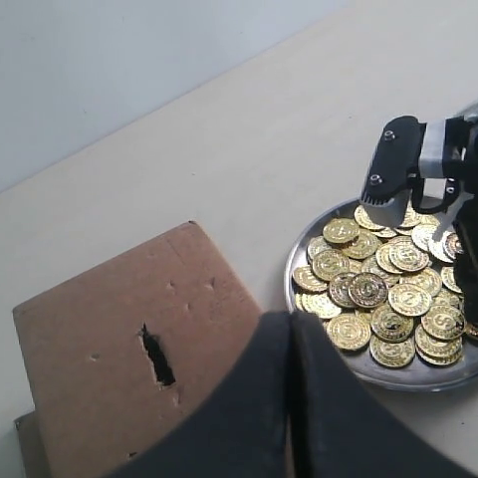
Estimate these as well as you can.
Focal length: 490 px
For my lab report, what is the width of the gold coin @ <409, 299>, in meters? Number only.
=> 0.035
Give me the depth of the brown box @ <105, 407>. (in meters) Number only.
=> 0.266
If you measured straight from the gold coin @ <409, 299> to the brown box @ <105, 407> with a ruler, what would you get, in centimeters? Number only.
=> 24.9
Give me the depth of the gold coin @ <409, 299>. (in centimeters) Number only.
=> 41.1
